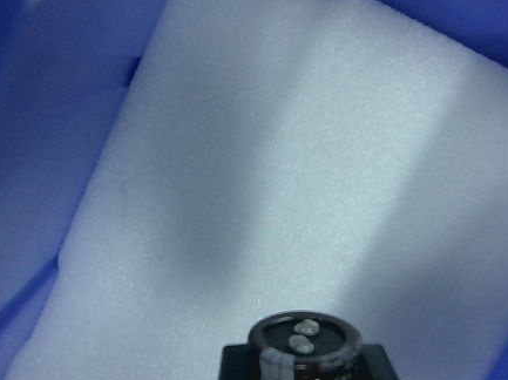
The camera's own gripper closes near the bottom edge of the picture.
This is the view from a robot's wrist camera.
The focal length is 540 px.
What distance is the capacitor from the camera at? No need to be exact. Around 5 inches.
